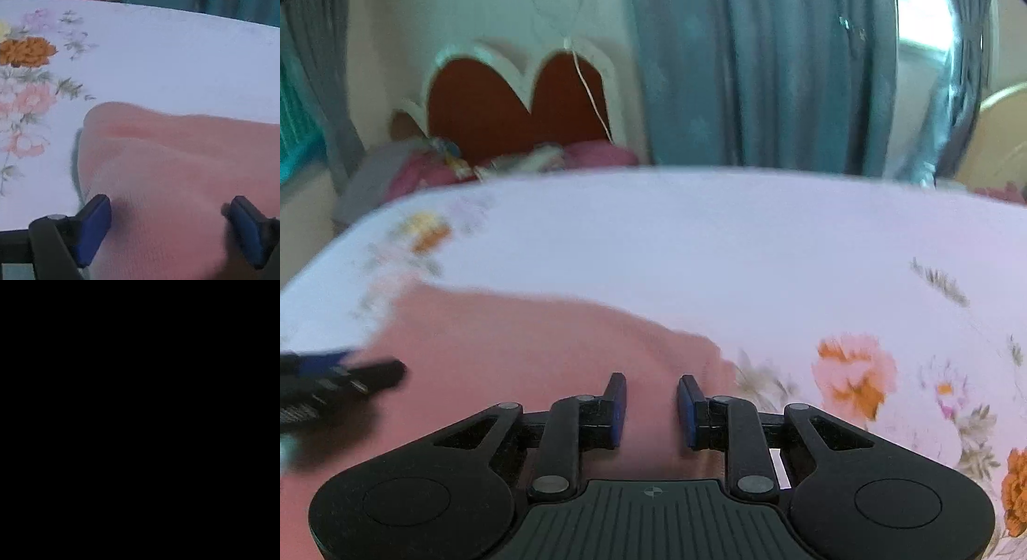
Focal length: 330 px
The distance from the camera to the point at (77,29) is 33.7 cm.
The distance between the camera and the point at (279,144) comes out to 20.7 cm.
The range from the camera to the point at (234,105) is 26.4 cm.
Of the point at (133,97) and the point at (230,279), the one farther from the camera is the point at (133,97).
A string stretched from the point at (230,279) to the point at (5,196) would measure 12.4 cm.
